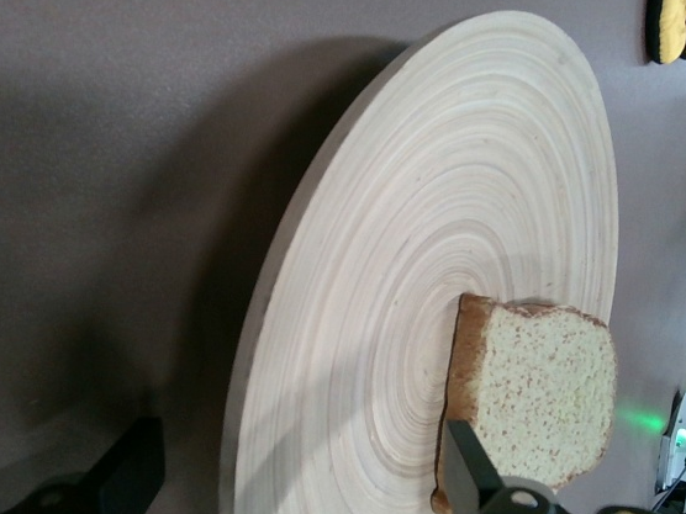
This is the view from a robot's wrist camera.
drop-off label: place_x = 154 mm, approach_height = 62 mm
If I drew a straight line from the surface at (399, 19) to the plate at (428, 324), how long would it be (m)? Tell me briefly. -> Somewhere around 0.136 m.
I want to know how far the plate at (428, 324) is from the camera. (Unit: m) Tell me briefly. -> It's 0.227 m away.
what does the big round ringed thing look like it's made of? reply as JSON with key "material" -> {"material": "wood or bamboo"}
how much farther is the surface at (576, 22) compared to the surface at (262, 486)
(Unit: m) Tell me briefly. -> That's about 0.204 m.
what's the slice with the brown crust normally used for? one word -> Eating
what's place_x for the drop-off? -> 154 mm
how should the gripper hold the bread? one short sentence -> Grip it lightly so the soft slice doesn't get squashed or torn.
